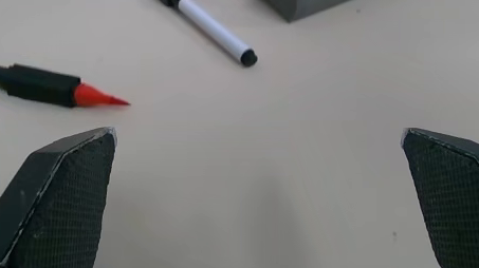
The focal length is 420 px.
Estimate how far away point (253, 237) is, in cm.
15.6
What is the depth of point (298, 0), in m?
0.25
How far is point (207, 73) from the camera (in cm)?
22.8
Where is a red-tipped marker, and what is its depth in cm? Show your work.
Position in the image: (26, 82)
Endpoints: (11, 96), (17, 65)
Apparent size = √((17 - 11)² + (96 - 65)²) = 32 px
True size ≈ 1.7 cm
Distance = focal length × true size / apparent size = 420 × 1.7 / 32 = 22.3 cm
